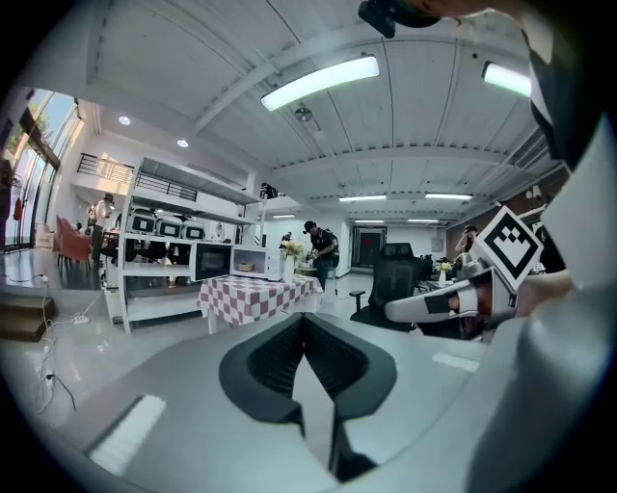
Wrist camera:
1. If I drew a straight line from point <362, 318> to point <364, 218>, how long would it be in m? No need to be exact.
4.6
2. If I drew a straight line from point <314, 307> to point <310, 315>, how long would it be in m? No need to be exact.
1.4
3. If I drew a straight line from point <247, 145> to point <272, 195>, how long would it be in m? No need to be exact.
3.2
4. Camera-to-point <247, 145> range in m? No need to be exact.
2.4
